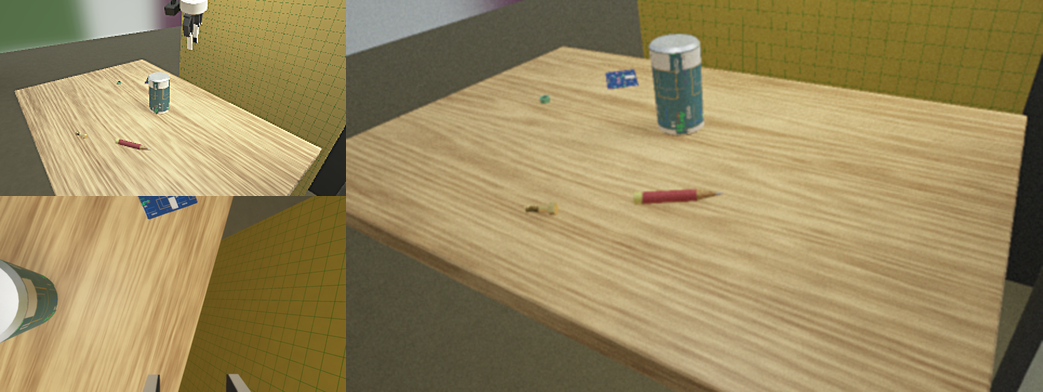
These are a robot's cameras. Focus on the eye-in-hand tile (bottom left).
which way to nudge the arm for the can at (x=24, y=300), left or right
left

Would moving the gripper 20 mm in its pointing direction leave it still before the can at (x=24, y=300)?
Yes

